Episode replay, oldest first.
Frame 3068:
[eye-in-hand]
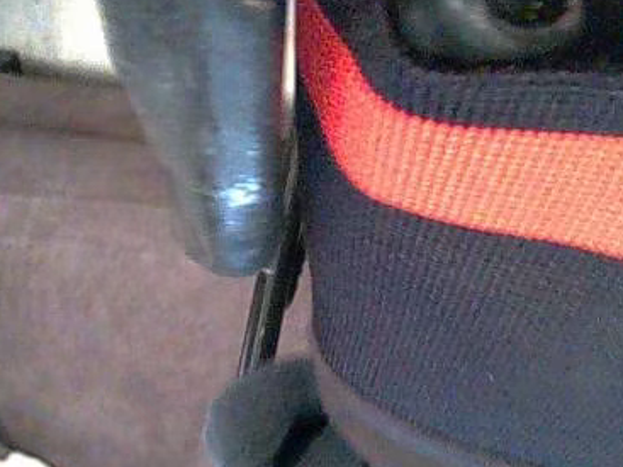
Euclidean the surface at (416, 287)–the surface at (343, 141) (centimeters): 1.6
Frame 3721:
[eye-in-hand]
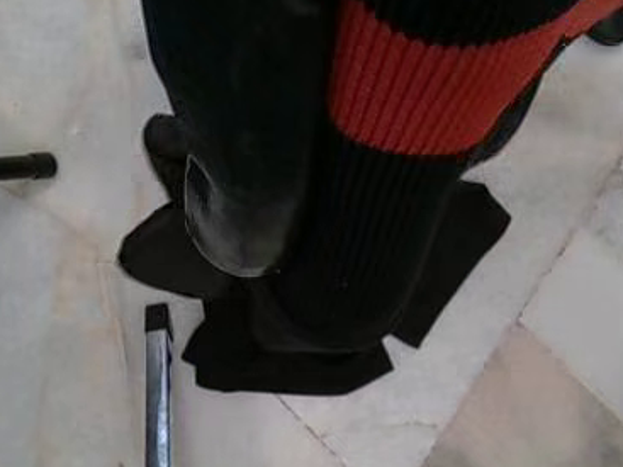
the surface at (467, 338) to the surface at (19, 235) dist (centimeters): 43.2
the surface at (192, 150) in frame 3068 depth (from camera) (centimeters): 7.0
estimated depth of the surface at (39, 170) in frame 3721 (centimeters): 58.9
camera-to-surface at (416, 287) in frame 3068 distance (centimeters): 6.8
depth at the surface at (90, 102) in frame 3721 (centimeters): 61.7
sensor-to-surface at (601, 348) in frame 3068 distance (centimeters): 6.7
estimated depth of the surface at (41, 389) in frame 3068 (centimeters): 62.7
